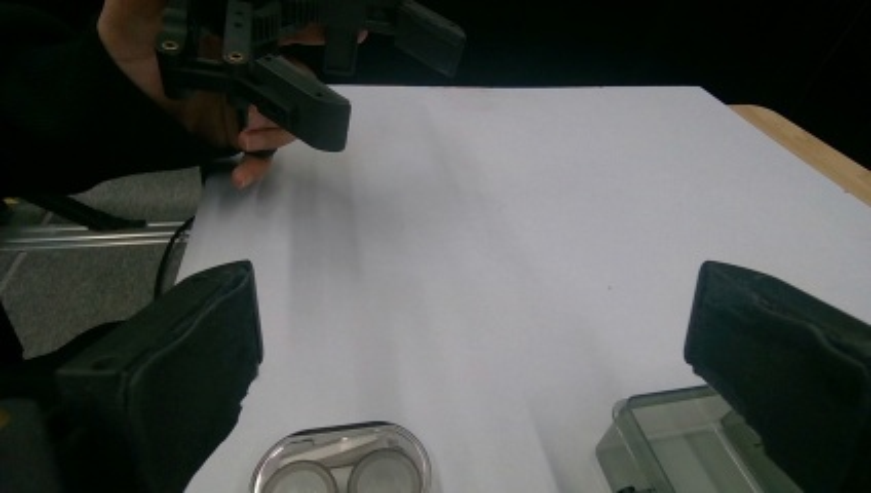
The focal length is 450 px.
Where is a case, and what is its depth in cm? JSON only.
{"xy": [342, 463], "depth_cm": 16.5}
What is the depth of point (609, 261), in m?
0.279
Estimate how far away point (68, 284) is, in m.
0.989
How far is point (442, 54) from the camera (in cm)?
23.4
